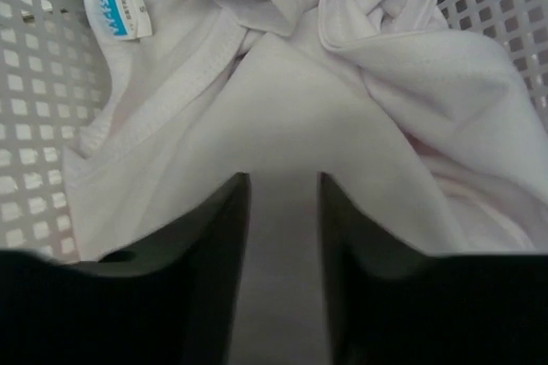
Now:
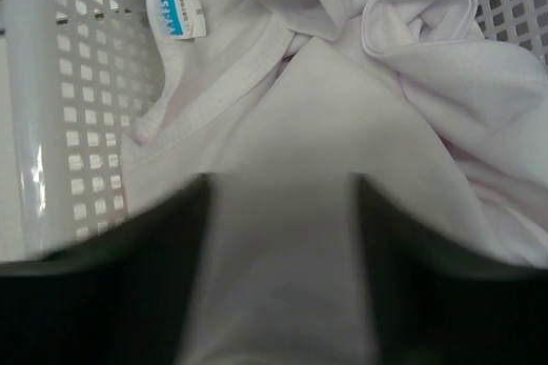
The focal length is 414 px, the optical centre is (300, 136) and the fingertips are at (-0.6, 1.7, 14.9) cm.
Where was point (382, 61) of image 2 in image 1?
[341, 56]
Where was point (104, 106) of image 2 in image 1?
[40, 118]
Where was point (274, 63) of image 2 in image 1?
[225, 63]
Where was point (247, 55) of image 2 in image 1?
[196, 54]
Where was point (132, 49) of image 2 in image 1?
[72, 53]
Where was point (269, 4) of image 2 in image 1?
out of view
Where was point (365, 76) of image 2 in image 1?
[323, 72]
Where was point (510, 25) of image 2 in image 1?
[473, 11]
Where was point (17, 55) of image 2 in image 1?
out of view
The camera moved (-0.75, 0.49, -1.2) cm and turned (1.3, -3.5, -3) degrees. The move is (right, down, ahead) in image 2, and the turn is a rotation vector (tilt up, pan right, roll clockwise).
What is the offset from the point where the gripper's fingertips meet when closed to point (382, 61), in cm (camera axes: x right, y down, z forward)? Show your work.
In image 1: (341, 56)
Lens distortion: small
Without the rotation = (341, 56) rotated by (-1.3, 3.5, 3) degrees = (370, 68)
Disparity in x = 370 − 382 = -12 px
Pixels from centre = 370 − 300 = 70 px
Depth = (focal length × move right − pixels from centre × move ahead) ÷ disparity = (414 × (-0.75) − 70 × (-1.2)) ÷ (-12) = (-310.5 − (-84)) ÷ (-12) = -226.5 ÷ (-12) = 18.9 cm
Right of the camera = (x − centre x) × depth ÷ focal length = (382 − 300) × 18.9 ÷ 414 = 3.7 cm
Down from the camera = (y − centre y) × depth ÷ focal length = (61 − 136) × 18.9 ÷ 414 = -3.4 cm
Offset = (right, down, depth) − fingertips = (3.7, -3.4, 18.9) − (-0.6, 1.7, 14.9) = (4.3, -5.1, 4.0) cm
Would the fingertips close on that exact spot? no
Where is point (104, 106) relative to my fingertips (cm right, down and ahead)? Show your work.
In image 1: (40, 118)
Lens distortion: small
Without the rotation = (40, 118) rotated by (-1.3, 3.5, 3) degrees = (75, 115)
Disparity in x = 75 − 104 = -29 px
Pixels from centre = 75 − 300 = -225 px
Depth = (focal length × move right − pixels from centre × move ahead) ÷ disparity = (414 × (-0.75) − (-225) × (-1.2)) ÷ (-29) = (-310.5 − 270) ÷ (-29) = -580.5 ÷ (-29) = 20.0 cm
Right of the camera = (x − centre x) × depth ÷ focal length = (104 − 300) × 20.0 ÷ 414 = -9.5 cm
Down from the camera = (y − centre y) × depth ÷ focal length = (106 − 136) × 20.0 ÷ 414 = -1.4 cm
Offset = (right, down, depth) − fingertips = (-9.5, -1.4, 20.0) − (-0.6, 1.7, 14.9) = (-8.9, -3.1, 5.1) cm
Would the fingertips close on that exact spot? no
